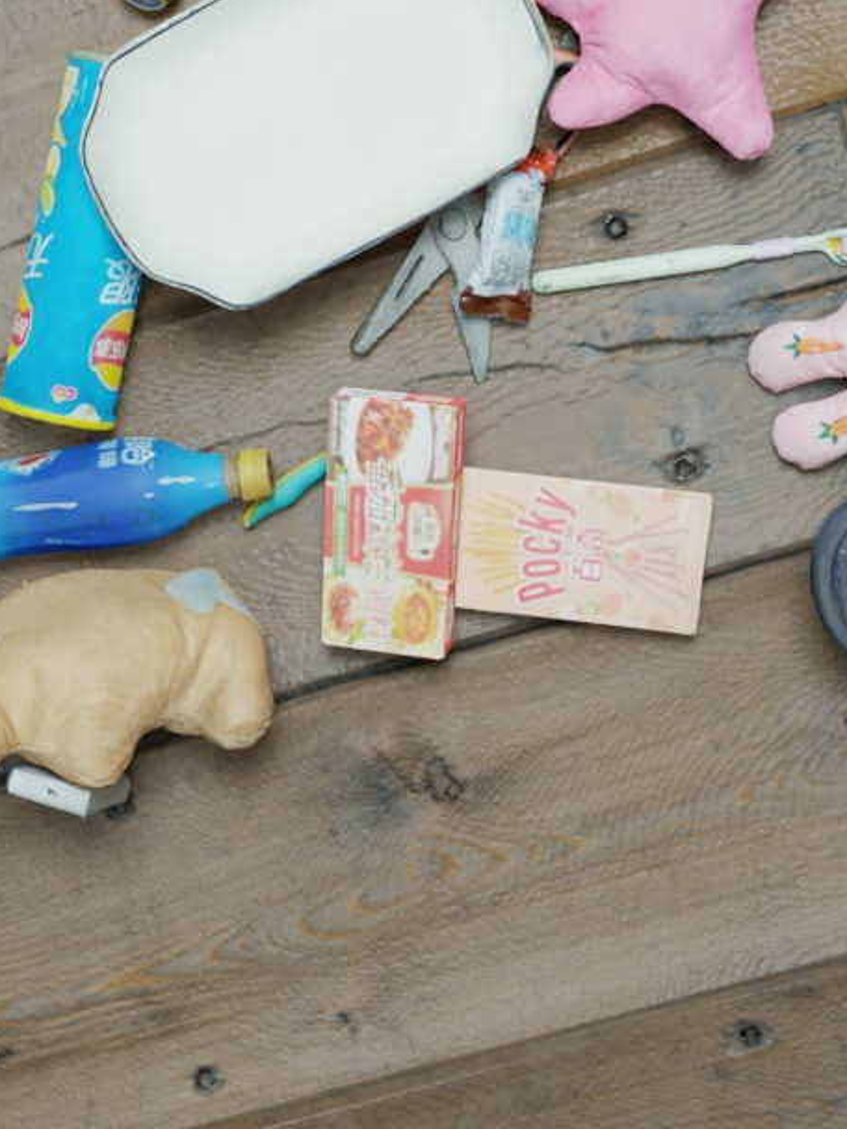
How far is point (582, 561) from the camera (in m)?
0.994
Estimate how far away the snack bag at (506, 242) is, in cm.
98.1
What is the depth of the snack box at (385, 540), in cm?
98.2
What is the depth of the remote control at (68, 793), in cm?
99.3
